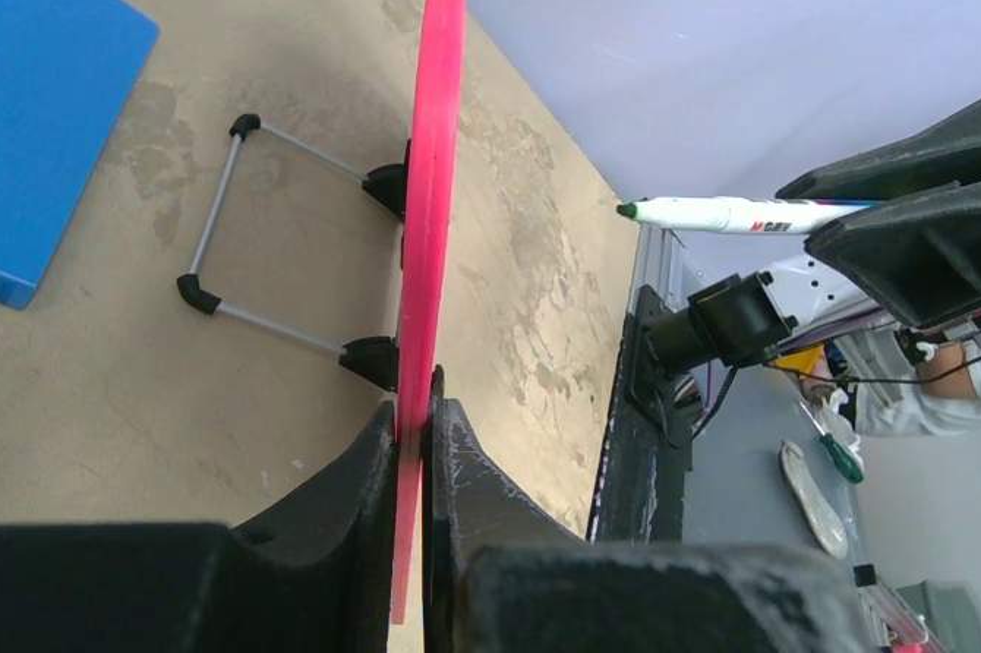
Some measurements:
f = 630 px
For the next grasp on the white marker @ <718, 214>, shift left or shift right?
right

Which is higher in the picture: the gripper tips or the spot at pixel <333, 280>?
the spot at pixel <333, 280>

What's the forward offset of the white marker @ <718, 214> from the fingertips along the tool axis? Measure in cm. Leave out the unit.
4.7

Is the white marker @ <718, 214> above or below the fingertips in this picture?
above

